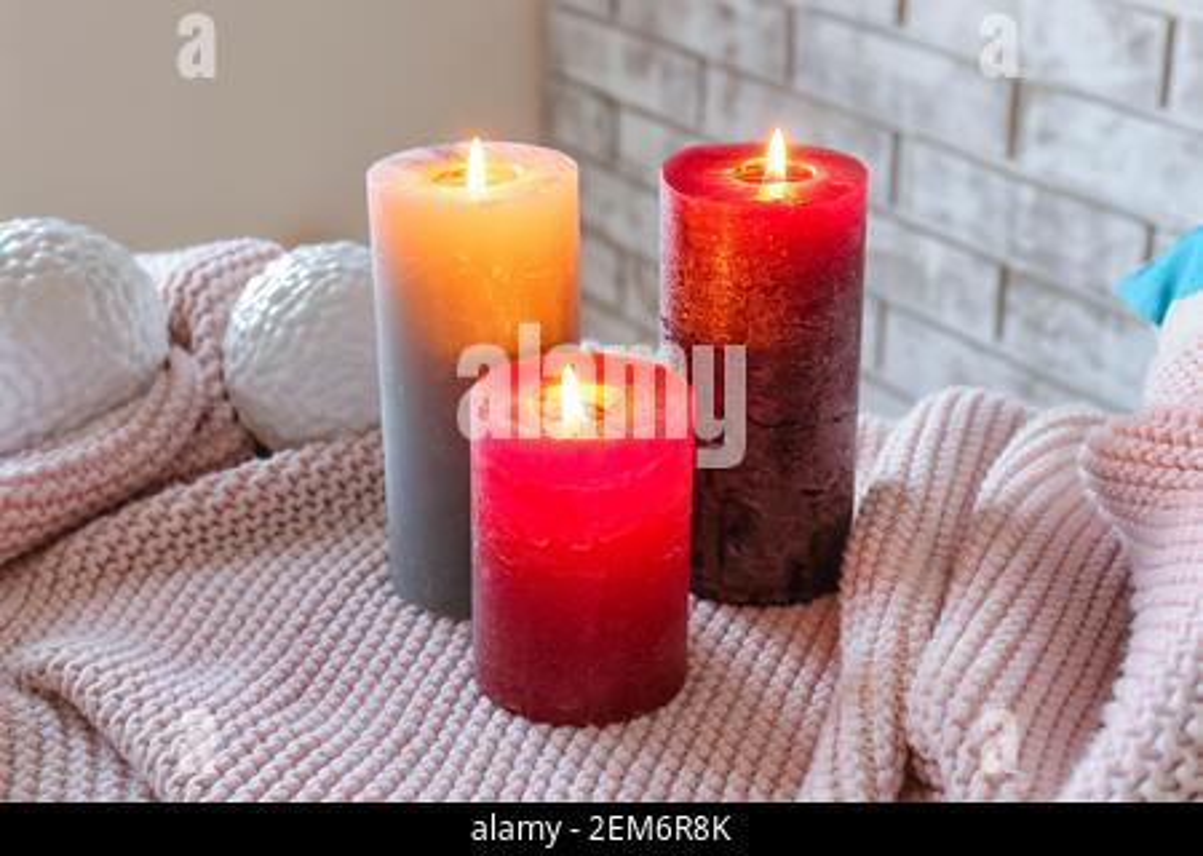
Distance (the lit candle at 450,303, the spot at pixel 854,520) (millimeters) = 156
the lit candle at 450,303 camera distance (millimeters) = 922
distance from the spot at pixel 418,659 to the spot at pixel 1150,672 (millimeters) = 241
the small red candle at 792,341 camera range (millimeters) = 917
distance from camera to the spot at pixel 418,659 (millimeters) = 924
